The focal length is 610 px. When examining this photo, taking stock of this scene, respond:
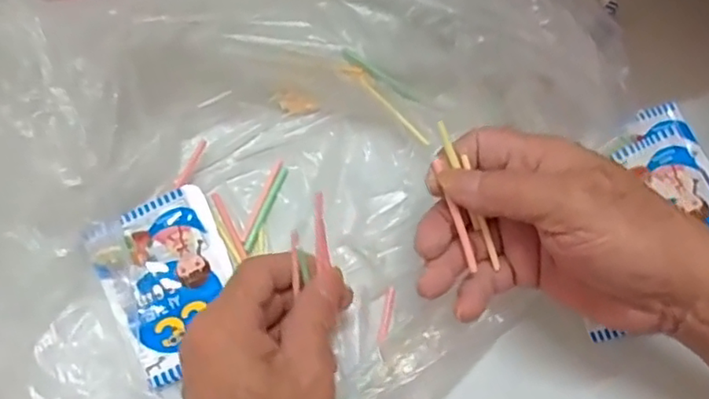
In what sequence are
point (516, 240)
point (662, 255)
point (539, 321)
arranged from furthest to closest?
point (539, 321) → point (516, 240) → point (662, 255)

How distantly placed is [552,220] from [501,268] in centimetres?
5.3

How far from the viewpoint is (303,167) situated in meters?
0.398

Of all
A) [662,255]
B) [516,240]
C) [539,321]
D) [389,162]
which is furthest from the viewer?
[389,162]

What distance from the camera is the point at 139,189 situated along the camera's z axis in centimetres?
38.1

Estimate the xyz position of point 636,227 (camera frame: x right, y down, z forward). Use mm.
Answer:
(118, 12, 258)

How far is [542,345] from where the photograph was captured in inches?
14.11

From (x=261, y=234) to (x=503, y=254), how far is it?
5.89 inches

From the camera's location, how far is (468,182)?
0.297 meters

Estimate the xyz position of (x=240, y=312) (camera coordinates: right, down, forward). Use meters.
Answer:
(-0.053, 0.052, 0.284)

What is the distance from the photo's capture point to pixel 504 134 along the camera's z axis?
0.312m

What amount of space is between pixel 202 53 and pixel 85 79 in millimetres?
95

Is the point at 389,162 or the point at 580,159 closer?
the point at 580,159

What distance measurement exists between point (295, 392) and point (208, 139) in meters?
0.193

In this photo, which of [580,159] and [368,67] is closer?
[580,159]

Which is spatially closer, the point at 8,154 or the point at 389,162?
the point at 8,154

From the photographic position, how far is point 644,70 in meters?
0.497

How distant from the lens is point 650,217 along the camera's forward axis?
260mm

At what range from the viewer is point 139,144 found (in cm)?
37.2

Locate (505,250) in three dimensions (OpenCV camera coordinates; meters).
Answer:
(0.079, 0.026, 0.319)

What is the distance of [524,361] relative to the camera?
0.357m

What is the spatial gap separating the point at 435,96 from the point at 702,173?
0.170m

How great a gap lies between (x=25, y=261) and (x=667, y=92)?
473mm
